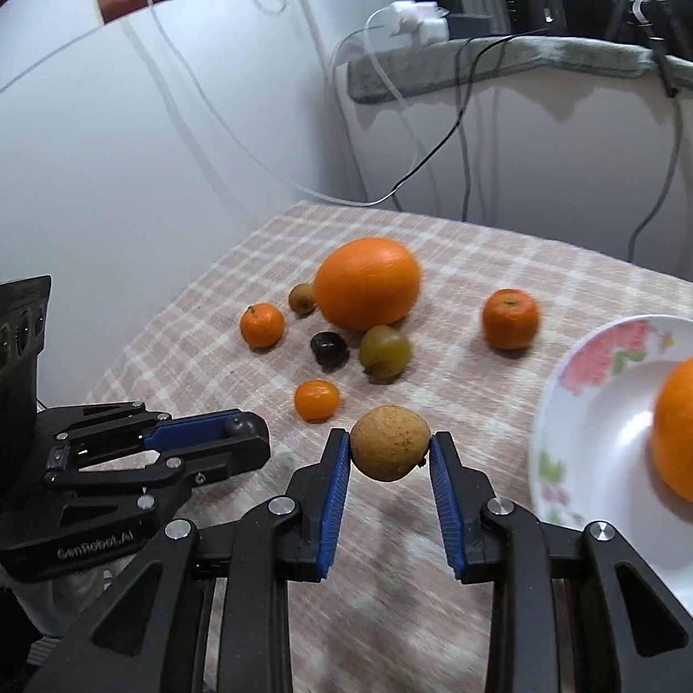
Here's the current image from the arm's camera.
Prompt: which direction does the white floral-rimmed plate at column 608, row 365 need to be dragged to reach the green grape at column 384, row 350, right or left?
Response: left

Prompt: With the gripper camera view in mind, would the green grape at column 384, row 350 be wider than 2 cm? Write 1 for yes and 0 for no.
Response: 1

